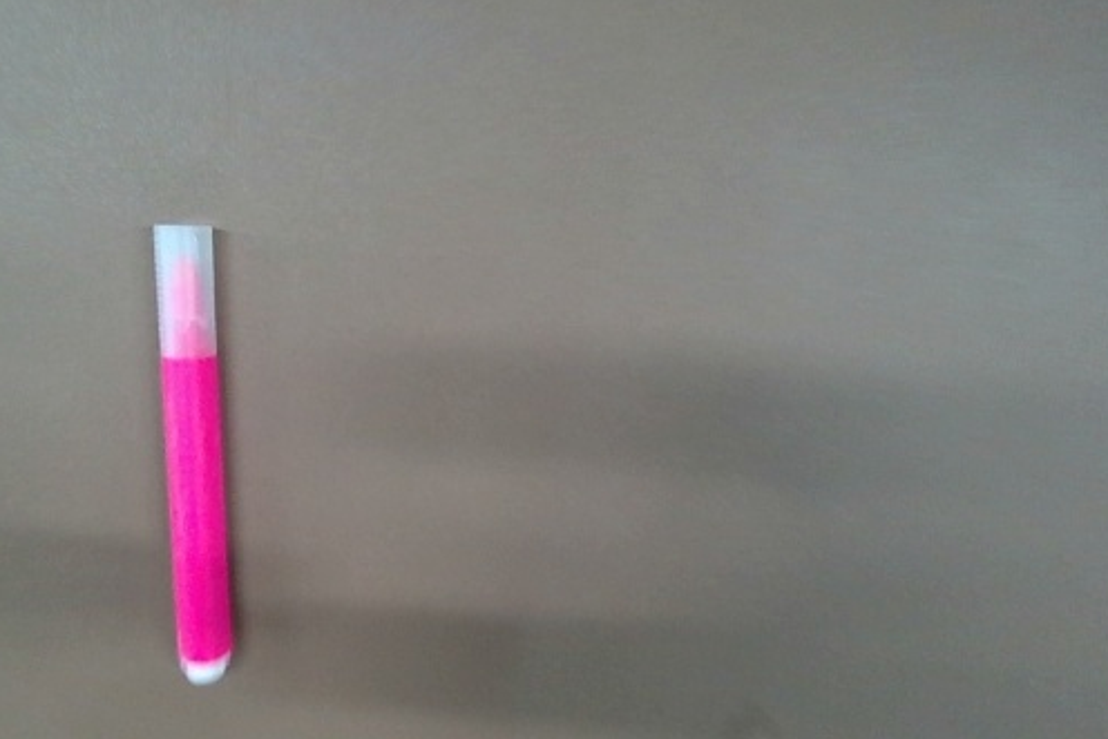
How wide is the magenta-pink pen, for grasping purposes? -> about 1.6 centimeters
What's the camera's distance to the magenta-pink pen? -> about 23.2 centimeters
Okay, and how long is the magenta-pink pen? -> about 13.3 centimeters
